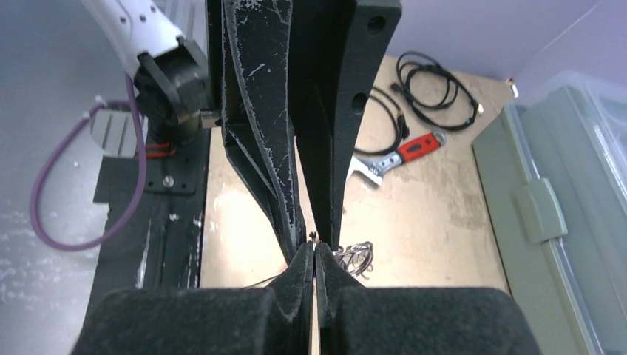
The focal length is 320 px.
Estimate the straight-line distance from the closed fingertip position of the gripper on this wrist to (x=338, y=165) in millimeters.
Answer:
45

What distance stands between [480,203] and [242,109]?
569mm

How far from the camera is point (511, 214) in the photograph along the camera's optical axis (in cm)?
53.8

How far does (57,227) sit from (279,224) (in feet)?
1.160

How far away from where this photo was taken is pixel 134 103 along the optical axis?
370mm

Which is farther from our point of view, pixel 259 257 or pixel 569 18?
pixel 569 18

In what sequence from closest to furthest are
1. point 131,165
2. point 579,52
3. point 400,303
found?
point 400,303
point 131,165
point 579,52

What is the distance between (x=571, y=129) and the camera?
47.7 cm

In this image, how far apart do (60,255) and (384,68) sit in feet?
2.069

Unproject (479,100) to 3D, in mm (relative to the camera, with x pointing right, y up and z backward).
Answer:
(377, 190, -749)

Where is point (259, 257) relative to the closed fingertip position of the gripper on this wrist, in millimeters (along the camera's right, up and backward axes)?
(-78, -67, -285)

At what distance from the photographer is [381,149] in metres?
0.582

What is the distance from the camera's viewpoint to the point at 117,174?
413 millimetres

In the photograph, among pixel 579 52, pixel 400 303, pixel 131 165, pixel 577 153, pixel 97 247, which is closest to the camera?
pixel 400 303

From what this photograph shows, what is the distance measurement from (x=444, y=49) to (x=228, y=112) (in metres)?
0.712

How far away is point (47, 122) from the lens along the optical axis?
0.416 metres

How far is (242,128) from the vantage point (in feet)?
0.535

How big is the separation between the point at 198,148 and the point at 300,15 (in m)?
0.383

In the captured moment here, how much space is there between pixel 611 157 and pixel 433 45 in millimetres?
419

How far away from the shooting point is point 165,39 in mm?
344

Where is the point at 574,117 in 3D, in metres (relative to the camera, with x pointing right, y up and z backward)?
(0.385, 0.096, -0.478)

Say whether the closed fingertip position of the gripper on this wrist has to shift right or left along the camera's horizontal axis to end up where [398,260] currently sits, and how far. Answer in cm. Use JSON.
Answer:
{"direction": "right", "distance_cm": 12.4}

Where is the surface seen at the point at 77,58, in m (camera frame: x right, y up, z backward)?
(-0.358, 0.181, -0.469)

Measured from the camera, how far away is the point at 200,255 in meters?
0.409

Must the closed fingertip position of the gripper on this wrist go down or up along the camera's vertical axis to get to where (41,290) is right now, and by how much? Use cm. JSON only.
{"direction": "down", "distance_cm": 8.1}

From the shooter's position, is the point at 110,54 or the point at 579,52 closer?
the point at 110,54

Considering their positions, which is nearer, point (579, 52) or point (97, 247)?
point (97, 247)
